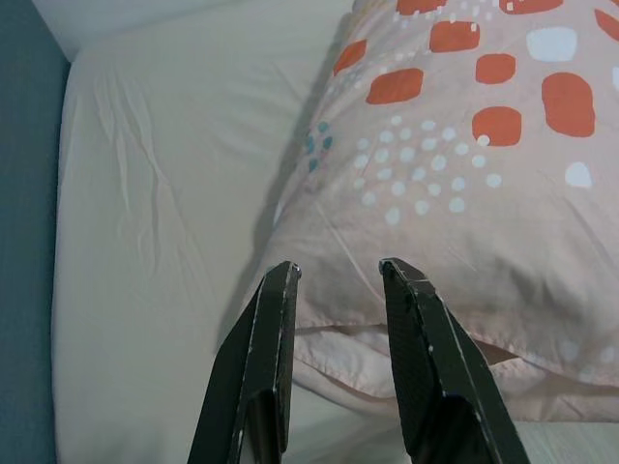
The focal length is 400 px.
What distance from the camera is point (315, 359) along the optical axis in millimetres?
380

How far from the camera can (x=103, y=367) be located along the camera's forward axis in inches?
16.79

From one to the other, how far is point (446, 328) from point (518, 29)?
17.88 inches

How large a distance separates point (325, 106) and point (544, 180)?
9.75 inches

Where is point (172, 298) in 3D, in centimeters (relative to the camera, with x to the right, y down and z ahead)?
(-17.0, 7.8, 46.9)

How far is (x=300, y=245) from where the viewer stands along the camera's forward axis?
363 millimetres

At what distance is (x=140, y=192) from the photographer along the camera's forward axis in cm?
56.9

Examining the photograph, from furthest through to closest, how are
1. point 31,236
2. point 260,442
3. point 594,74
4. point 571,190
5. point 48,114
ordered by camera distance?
point 48,114, point 31,236, point 594,74, point 571,190, point 260,442

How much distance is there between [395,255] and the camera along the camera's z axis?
0.336 meters

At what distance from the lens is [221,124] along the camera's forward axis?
64.1 cm

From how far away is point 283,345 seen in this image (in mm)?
78

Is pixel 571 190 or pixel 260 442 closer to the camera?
pixel 260 442

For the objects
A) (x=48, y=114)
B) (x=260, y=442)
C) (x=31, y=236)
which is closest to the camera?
(x=260, y=442)

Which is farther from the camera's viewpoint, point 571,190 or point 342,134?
point 342,134

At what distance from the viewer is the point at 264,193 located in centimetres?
54.4

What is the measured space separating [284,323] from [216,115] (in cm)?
62.9

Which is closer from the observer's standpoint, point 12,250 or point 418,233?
point 418,233

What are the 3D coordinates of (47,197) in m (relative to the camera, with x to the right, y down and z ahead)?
(-0.384, -0.050, 0.563)

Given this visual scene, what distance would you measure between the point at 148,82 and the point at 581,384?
0.774m

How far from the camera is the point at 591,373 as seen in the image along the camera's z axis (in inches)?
12.38

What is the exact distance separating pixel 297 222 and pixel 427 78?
8.02 inches

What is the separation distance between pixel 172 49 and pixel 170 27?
3.45 inches

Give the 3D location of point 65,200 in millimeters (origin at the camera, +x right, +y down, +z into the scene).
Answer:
(-360, -46, 565)
